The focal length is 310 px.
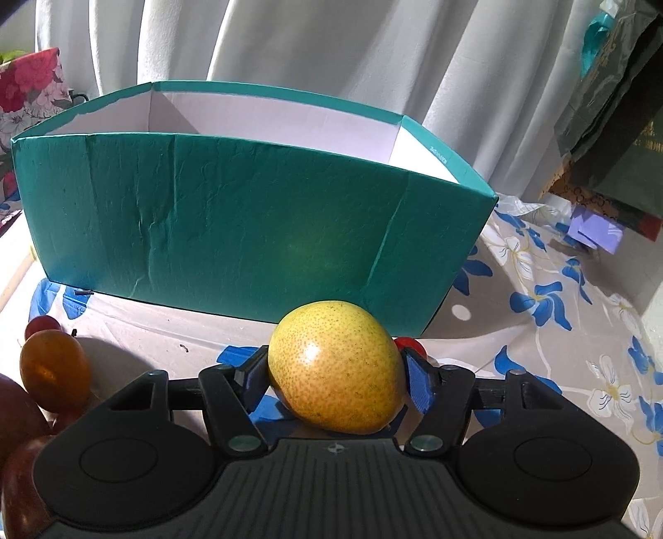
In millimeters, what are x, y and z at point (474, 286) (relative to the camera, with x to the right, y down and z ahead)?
(130, 7, 270)

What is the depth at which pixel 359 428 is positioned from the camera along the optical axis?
10.5 cm

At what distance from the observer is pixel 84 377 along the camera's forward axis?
0.106 m

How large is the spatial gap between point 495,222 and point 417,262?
33.8 centimetres

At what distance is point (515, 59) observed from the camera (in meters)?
0.323

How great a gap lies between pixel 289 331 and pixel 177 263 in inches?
3.17

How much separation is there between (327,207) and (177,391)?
0.317 ft

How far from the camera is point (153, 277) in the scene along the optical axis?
157 millimetres

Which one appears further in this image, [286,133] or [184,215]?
[286,133]

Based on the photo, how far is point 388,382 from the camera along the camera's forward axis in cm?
10.8

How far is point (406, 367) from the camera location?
119 mm

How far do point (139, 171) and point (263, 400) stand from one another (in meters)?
0.126

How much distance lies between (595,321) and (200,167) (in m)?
0.436

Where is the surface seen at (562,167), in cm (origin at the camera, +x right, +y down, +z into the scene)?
(29.3, -14.4, 30.1)

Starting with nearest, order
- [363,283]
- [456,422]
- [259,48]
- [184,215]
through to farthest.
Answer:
[456,422]
[184,215]
[363,283]
[259,48]

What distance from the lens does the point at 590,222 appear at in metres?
0.306

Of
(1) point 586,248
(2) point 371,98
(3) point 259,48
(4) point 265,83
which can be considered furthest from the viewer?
(1) point 586,248

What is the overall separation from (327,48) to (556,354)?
47.4 cm

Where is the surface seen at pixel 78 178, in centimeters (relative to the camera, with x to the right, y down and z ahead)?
(-13.1, -5.1, 11.0)

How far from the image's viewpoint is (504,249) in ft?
1.149

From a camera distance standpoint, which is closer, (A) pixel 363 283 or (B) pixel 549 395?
(B) pixel 549 395

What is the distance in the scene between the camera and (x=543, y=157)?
1.451 feet

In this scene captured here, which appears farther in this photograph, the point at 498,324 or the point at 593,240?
the point at 593,240
